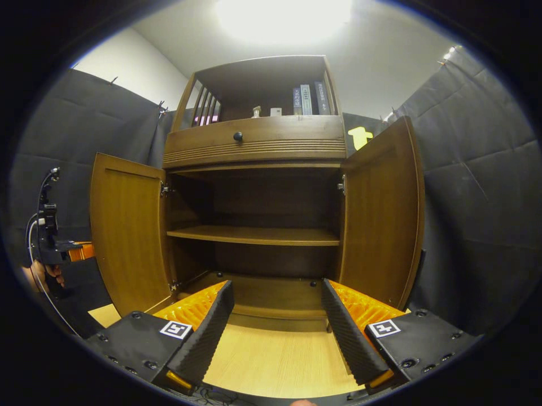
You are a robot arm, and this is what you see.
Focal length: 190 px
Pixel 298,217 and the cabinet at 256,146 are 47.8 cm apart.
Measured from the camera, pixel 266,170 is 51.7 cm away.
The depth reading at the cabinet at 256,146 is 46.2 cm.
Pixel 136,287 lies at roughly 37.0 cm from the camera.
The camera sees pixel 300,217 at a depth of 83.5 cm.
